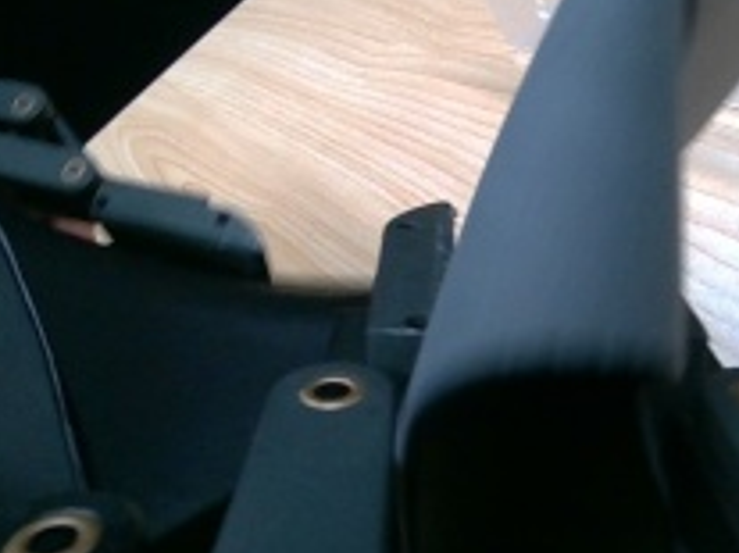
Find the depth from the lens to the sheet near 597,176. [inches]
Approximately 3.0in.
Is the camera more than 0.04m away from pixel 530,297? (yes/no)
yes
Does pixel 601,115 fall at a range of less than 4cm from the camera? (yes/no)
no
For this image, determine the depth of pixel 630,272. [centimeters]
The depth is 7.3cm.
